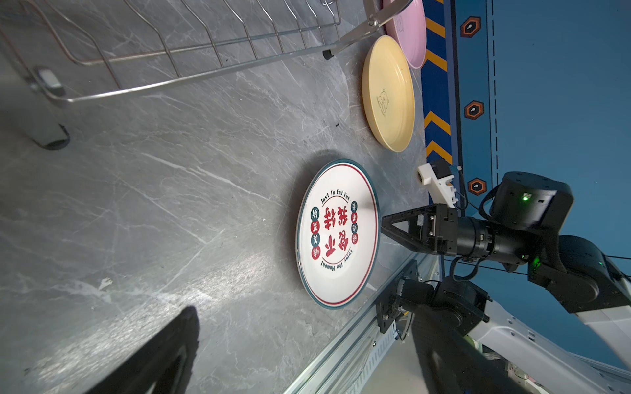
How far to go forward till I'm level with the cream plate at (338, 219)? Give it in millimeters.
226 mm.
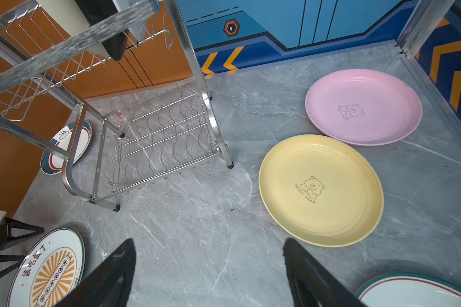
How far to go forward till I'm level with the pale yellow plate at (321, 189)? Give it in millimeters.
199 mm.
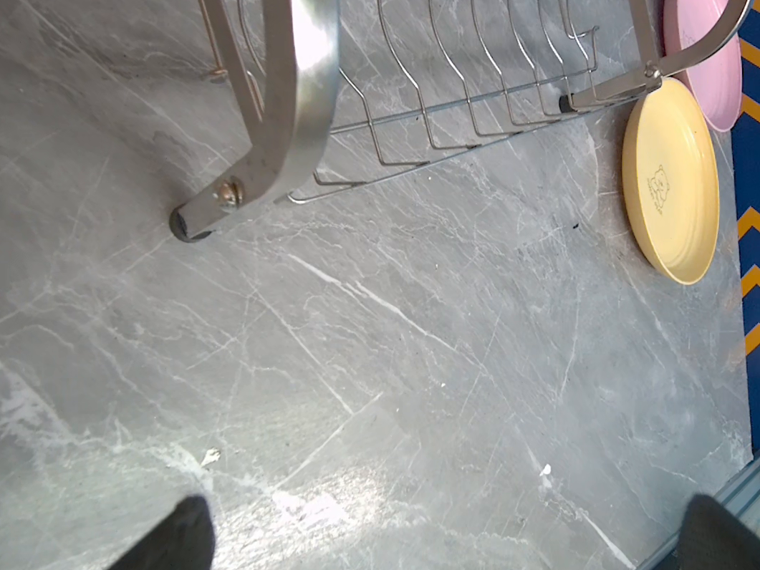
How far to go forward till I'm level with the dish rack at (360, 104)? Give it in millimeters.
220 mm.
